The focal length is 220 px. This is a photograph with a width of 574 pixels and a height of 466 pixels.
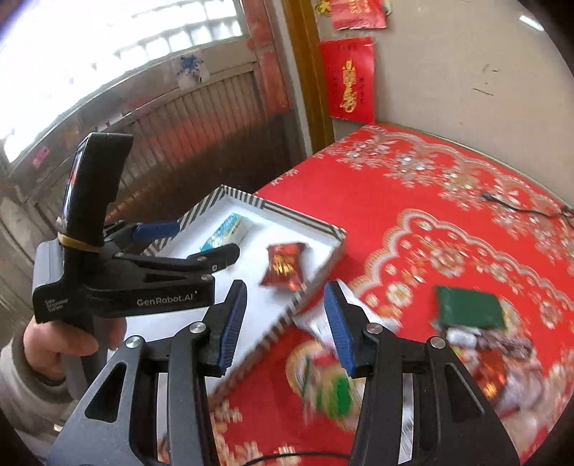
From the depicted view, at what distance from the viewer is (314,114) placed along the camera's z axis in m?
0.603

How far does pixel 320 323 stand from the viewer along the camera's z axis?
18.6cm

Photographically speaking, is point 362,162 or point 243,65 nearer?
point 362,162

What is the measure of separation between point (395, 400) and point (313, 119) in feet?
2.295

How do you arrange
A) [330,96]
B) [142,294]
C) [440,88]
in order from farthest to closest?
[330,96] > [440,88] > [142,294]

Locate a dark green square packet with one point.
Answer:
(470, 309)

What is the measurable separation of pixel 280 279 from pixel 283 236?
80 millimetres

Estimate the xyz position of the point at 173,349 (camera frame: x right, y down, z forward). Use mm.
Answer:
(-38, 40, 62)

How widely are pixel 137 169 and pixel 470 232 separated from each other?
1.972 feet

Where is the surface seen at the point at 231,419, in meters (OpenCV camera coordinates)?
(-0.049, 0.172, 0.147)

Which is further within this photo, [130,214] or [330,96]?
[330,96]

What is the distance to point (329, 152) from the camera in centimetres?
43.1

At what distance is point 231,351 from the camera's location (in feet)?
0.256

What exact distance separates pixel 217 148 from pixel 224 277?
0.362 m

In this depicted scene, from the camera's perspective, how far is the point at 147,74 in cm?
28.5

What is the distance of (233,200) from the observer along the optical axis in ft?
1.151

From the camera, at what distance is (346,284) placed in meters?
0.227

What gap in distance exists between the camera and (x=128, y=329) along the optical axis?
0.230 m
